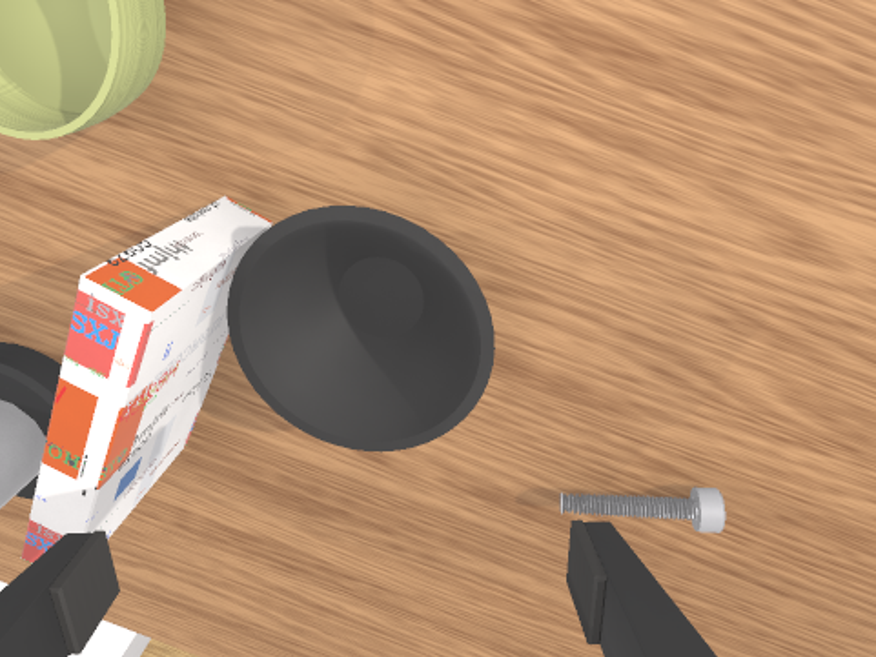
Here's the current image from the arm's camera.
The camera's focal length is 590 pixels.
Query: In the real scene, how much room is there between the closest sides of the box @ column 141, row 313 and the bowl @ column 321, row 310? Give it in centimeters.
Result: 0.4 centimeters
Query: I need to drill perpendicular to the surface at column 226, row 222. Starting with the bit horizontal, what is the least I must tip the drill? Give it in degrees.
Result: 0°
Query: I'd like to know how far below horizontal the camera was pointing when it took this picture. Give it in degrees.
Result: 63°
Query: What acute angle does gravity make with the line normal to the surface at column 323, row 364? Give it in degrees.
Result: 54°
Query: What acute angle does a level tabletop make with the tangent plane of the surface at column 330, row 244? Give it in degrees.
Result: 54°
